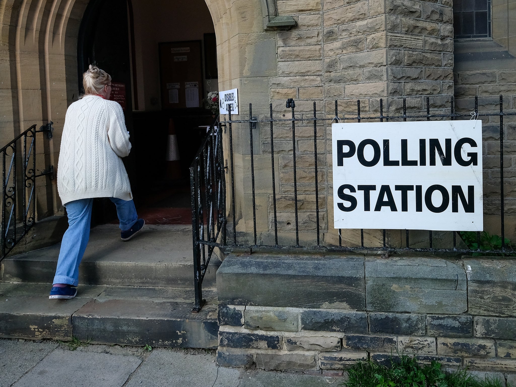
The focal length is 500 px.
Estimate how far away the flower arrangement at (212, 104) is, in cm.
736.7
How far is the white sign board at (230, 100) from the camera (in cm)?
437.5
